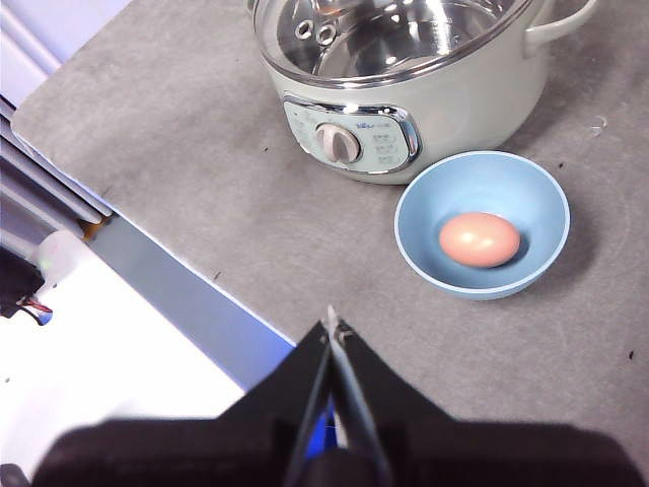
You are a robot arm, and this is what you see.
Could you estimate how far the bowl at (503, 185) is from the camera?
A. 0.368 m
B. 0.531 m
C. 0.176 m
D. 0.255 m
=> A
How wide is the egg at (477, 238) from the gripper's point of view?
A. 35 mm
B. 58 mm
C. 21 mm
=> B
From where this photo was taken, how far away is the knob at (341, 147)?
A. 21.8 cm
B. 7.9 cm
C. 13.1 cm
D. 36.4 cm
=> D
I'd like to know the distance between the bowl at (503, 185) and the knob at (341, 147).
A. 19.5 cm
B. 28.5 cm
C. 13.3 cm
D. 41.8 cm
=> C
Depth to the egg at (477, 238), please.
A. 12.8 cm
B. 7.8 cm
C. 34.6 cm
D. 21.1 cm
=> C
